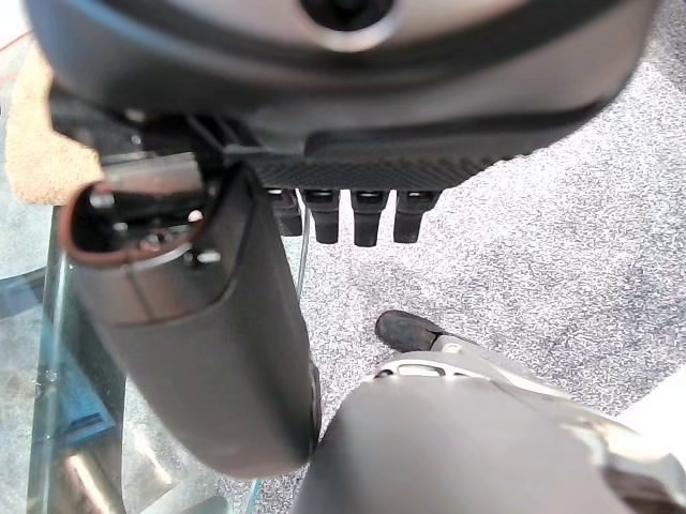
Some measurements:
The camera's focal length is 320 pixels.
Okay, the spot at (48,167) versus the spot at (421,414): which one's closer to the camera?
The spot at (421,414)
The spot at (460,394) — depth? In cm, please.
Roughly 11.8 centimetres
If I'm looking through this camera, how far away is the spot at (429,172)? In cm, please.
Roughly 7.6 centimetres
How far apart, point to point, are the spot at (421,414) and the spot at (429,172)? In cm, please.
Roughly 7.7 centimetres
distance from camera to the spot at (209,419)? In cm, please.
Roughly 6.8 centimetres
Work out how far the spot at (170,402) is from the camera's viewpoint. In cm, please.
Roughly 6.4 centimetres
